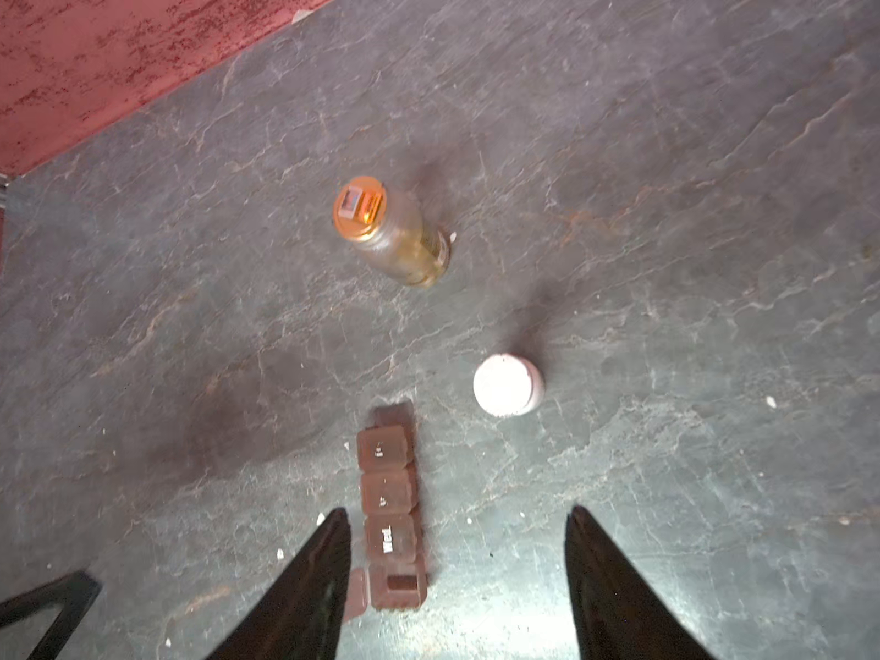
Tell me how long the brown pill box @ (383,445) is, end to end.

I'd guess 4.3 cm.

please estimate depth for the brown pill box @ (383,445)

That's 27.1 cm.

